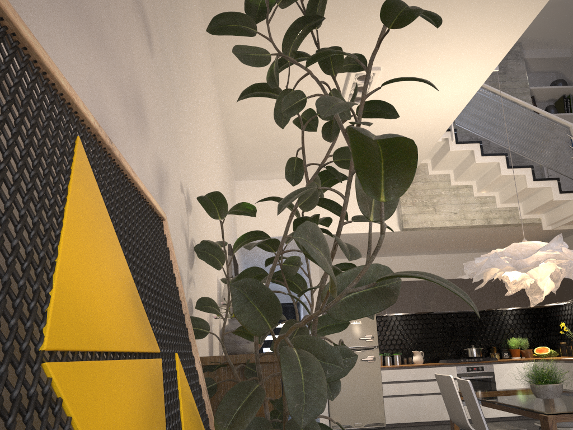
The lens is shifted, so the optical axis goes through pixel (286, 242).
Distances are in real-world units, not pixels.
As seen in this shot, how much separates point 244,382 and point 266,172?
217 inches

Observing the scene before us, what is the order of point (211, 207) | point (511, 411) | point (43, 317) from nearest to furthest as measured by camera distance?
point (43, 317) < point (211, 207) < point (511, 411)

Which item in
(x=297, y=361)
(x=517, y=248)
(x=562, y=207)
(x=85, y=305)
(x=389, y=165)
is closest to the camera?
(x=85, y=305)

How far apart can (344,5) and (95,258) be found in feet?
11.0

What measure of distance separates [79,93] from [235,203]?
574 cm

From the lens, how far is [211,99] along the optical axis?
153 inches

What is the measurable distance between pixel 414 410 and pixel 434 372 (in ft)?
2.18

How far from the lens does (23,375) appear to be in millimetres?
422

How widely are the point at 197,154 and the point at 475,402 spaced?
2.50m

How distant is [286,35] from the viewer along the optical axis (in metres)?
2.02

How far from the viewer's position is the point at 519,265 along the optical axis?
12.6 ft

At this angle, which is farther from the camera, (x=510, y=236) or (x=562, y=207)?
(x=510, y=236)

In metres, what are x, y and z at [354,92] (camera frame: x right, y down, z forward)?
(0.27, -0.60, 1.99)

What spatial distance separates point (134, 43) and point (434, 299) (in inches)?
293

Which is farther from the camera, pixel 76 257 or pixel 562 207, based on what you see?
pixel 562 207

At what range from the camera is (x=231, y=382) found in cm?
223

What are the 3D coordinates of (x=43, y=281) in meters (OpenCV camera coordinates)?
(-0.26, 0.04, 0.52)

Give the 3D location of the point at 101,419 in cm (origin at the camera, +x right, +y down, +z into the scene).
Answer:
(-21, 20, 57)

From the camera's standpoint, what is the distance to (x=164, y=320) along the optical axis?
3.63 ft

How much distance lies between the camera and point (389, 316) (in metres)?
8.43

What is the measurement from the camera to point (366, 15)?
11.9 feet

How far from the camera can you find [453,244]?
7.94 metres

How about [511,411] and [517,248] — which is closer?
[511,411]
